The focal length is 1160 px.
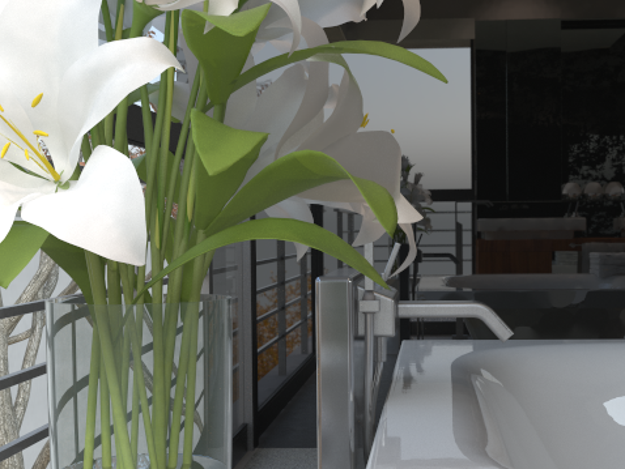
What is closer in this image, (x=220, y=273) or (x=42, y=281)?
(x=220, y=273)

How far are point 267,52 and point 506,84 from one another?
2.84 feet

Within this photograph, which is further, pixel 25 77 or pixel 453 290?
pixel 453 290

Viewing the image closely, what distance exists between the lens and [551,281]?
4.10 m

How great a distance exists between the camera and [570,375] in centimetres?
272

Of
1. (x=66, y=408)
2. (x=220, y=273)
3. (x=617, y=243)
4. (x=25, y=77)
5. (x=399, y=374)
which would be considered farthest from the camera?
(x=220, y=273)

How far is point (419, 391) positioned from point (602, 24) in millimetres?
2427

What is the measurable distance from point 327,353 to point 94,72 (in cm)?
120

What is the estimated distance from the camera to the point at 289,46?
40.4 inches

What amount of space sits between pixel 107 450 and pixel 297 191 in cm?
23

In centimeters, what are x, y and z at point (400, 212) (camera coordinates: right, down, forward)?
(6, -2, 82)

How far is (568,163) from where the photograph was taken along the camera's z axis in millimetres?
4088

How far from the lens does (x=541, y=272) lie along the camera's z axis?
4101mm

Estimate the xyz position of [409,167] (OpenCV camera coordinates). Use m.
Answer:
(0.35, -0.24, 4.15)

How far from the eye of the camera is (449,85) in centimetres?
413

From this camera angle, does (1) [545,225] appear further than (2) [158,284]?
Yes

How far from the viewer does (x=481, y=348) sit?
2754mm

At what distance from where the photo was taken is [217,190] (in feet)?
2.82

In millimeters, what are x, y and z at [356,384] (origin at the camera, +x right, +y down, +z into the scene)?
(73, 250, 1923)

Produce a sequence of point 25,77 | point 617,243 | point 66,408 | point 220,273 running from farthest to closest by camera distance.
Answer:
point 220,273 → point 617,243 → point 66,408 → point 25,77

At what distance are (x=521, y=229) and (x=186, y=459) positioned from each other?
338cm

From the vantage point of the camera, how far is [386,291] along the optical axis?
6.62 feet

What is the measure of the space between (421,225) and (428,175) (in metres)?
0.18
